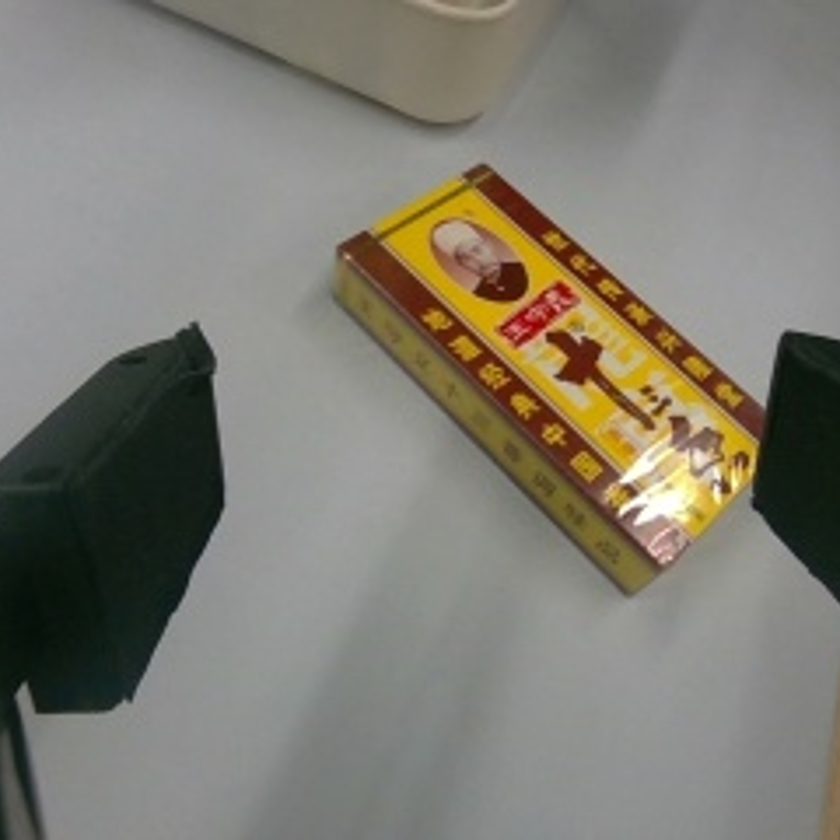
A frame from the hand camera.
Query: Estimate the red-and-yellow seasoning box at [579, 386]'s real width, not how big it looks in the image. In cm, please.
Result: 6.1 centimetres
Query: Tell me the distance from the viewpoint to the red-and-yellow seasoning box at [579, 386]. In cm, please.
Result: 19.6 centimetres
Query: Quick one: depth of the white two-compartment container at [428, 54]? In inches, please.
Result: 9.4 inches
